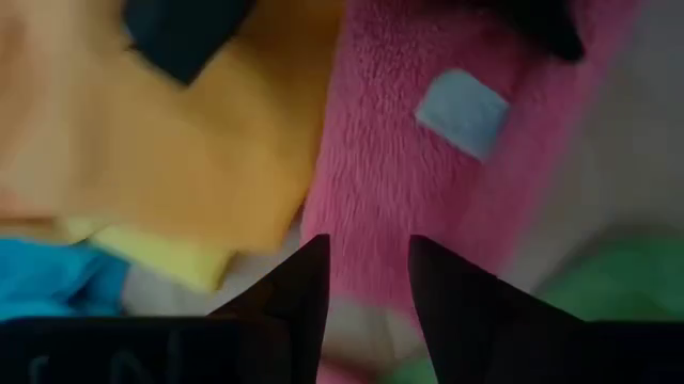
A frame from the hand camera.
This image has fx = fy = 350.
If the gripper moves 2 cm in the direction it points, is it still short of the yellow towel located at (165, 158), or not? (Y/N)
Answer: Y
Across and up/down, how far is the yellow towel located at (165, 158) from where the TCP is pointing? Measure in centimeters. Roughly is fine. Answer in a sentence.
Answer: Getting the TCP in line with the yellow towel located at (165, 158) takes 9 cm to the left and 2 cm up.
